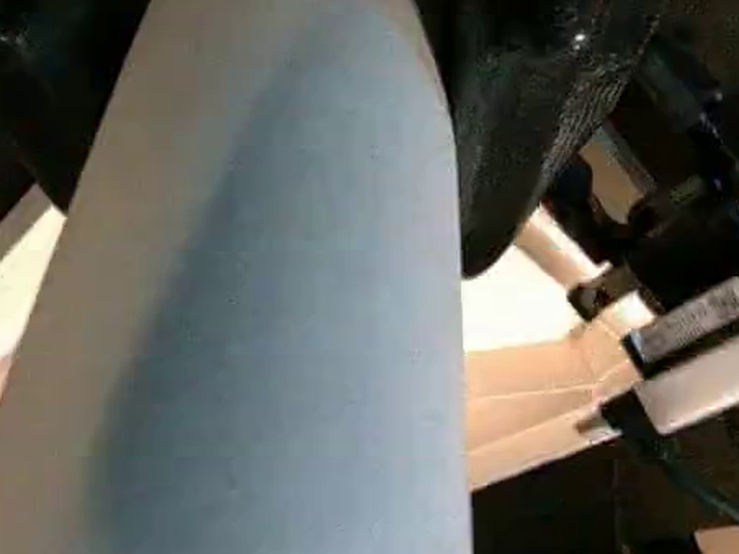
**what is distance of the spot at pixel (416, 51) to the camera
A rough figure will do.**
71 millimeters

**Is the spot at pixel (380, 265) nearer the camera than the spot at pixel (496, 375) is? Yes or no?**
Yes

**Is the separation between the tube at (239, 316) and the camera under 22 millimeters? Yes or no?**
No

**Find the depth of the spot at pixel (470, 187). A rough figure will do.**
74 millimeters

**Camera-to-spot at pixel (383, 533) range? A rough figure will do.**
47 millimeters

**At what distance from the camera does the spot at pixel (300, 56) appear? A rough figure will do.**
64 millimeters

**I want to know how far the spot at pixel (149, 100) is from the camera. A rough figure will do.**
65 millimeters

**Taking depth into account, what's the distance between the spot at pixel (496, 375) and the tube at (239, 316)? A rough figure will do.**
343 millimeters

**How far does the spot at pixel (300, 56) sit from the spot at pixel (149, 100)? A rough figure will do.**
16 millimeters

